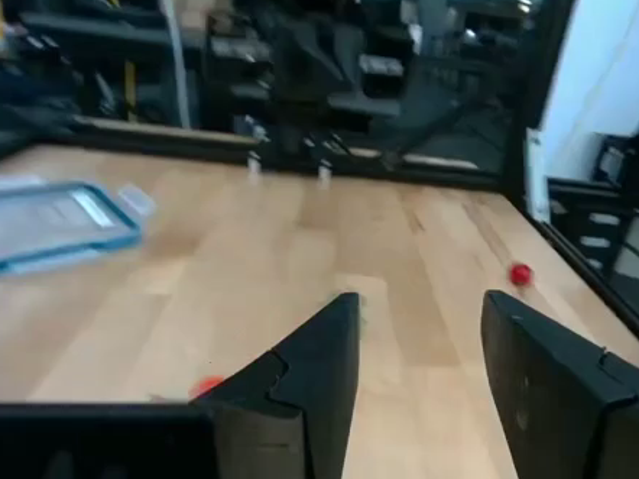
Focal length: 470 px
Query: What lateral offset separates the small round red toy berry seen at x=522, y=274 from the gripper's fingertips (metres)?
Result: right by 0.142 metres
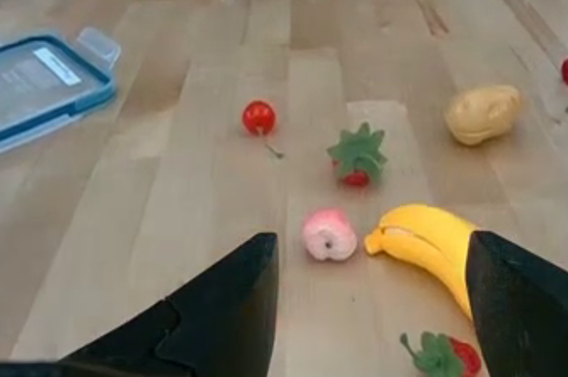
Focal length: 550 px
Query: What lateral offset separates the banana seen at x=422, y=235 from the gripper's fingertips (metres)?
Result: right by 0.042 metres
